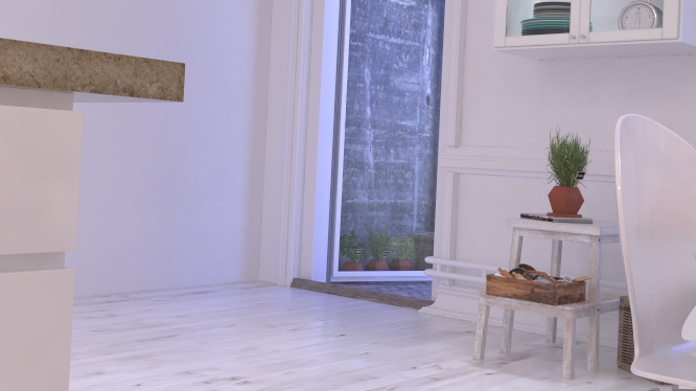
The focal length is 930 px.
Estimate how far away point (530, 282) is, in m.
3.40
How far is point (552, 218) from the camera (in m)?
3.68
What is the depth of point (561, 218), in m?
3.68
